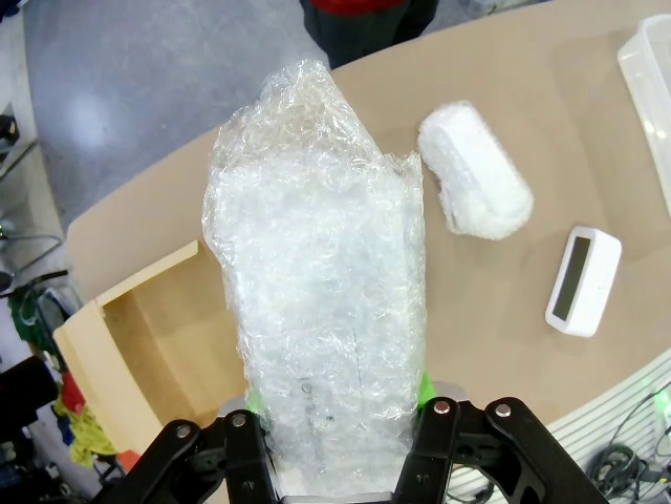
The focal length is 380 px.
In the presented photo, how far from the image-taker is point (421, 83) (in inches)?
17.61

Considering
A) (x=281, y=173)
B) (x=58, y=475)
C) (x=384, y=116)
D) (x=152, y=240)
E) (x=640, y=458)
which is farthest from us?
(x=58, y=475)

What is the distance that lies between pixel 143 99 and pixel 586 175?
1595 millimetres

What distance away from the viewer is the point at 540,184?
45.1cm

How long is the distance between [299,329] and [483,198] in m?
0.337

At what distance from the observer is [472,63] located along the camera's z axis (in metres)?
0.437

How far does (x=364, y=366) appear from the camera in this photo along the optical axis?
10.0 centimetres

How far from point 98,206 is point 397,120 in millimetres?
458

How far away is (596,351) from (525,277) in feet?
0.595

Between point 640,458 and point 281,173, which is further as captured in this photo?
point 640,458

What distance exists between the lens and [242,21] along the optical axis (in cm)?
131.8

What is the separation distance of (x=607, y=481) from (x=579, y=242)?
0.654m

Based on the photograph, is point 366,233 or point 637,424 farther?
point 637,424

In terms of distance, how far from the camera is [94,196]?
1.436 metres

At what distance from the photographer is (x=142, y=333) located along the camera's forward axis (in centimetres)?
49.9

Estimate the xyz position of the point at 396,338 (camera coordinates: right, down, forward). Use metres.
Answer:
(0.016, 0.021, 0.099)

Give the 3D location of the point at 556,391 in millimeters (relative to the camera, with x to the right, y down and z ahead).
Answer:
(330, 201, 487)

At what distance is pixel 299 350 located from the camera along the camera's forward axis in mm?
99

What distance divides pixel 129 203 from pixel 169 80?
45.28 inches

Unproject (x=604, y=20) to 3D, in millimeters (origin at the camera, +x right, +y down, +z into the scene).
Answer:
(415, -370, 402)

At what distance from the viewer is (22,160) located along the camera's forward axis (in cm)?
144.4

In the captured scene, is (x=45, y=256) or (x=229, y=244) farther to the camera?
(x=45, y=256)

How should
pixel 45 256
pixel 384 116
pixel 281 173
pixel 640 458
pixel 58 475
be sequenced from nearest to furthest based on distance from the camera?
pixel 281 173 → pixel 384 116 → pixel 640 458 → pixel 45 256 → pixel 58 475
